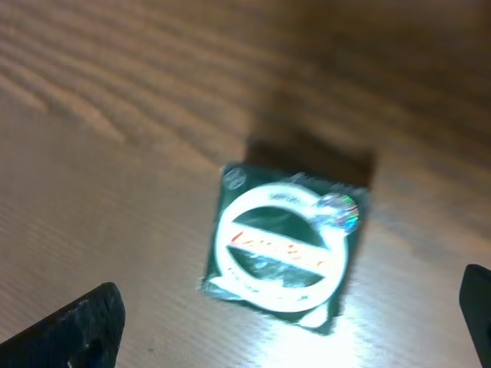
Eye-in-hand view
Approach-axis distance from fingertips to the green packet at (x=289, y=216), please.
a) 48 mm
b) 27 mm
a) 48 mm
